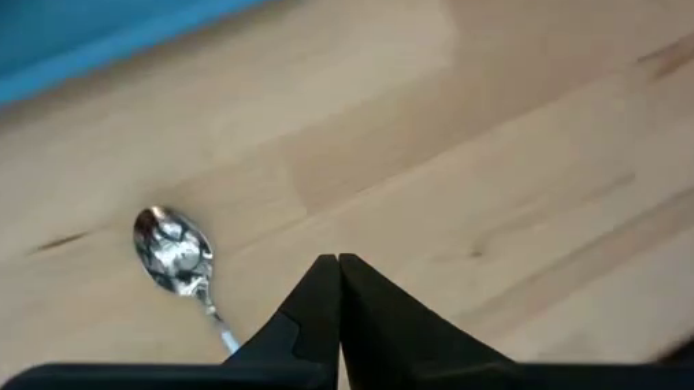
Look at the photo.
TCP-closest the tray at (58, 8) or the spoon at (173, 248):
the spoon
